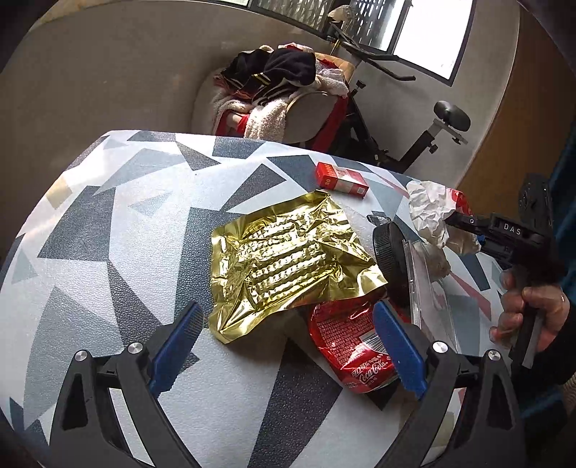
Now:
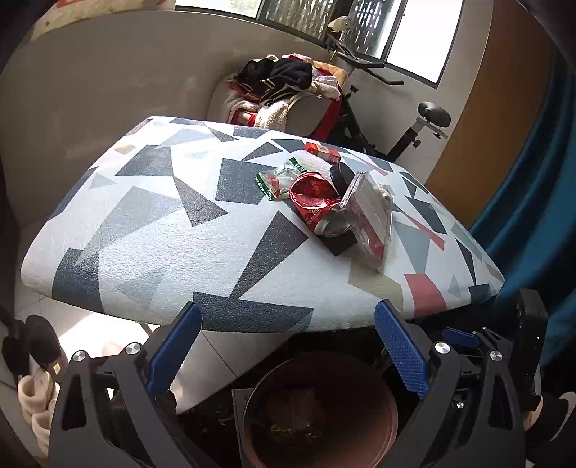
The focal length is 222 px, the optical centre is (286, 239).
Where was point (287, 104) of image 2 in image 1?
[285, 104]
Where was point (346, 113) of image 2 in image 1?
[351, 112]
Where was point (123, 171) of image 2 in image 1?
[47, 247]
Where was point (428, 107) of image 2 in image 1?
[447, 108]
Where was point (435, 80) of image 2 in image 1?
[447, 76]
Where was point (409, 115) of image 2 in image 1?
[423, 115]
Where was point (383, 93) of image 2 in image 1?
[392, 89]
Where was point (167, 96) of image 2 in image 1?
[144, 98]
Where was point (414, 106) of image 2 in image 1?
[429, 105]
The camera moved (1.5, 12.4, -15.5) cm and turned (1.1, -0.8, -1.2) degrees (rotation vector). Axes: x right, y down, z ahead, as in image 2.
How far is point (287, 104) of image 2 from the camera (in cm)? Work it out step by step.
Same point in image 1: (285, 104)
Lens distortion: too large to triangulate
Estimated depth ≈ 82.7 cm
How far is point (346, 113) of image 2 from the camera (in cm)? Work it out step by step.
Same point in image 1: (351, 112)
Lens distortion: too large to triangulate
Estimated depth ≈ 120.8 cm
